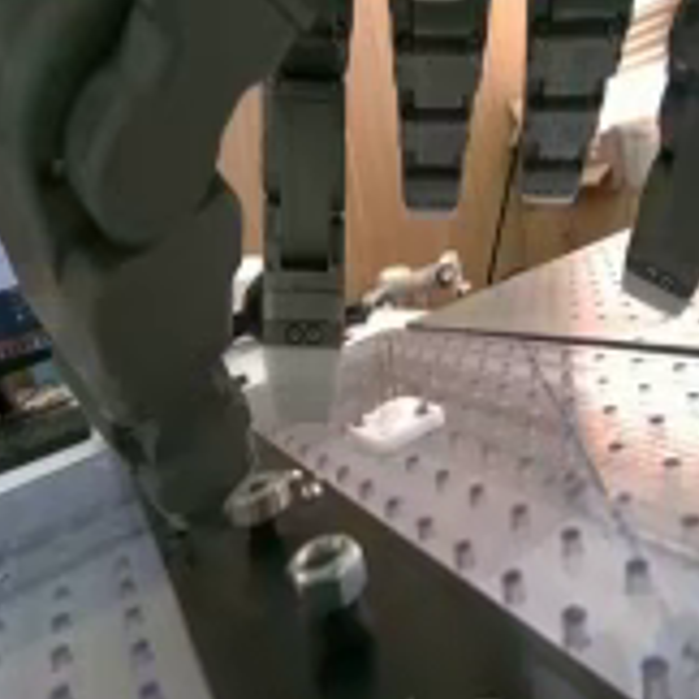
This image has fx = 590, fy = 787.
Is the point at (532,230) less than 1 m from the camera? No.
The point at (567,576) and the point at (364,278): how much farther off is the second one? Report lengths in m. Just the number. 2.8
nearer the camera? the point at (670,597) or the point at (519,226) point at (670,597)
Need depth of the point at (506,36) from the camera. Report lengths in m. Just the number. 3.3
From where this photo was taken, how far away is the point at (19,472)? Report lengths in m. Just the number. 0.8
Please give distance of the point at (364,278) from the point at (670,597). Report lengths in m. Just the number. 2.8
